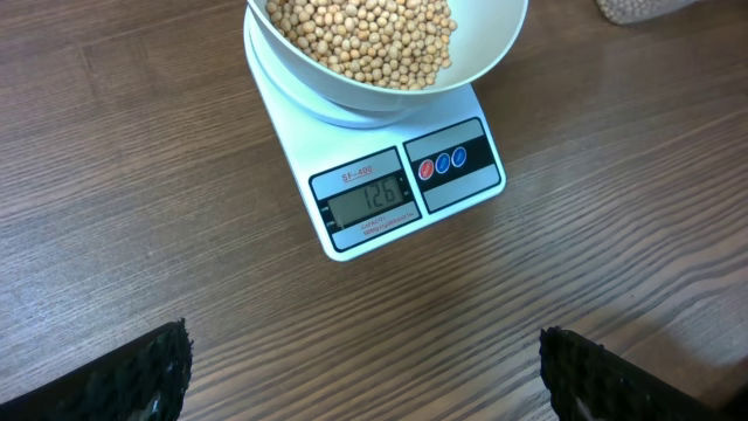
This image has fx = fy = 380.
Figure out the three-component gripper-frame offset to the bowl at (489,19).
Shift 7.3 cm right, 7.6 cm up and 19.9 cm forward.
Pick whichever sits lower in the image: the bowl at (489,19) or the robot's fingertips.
The robot's fingertips are lower in the image.
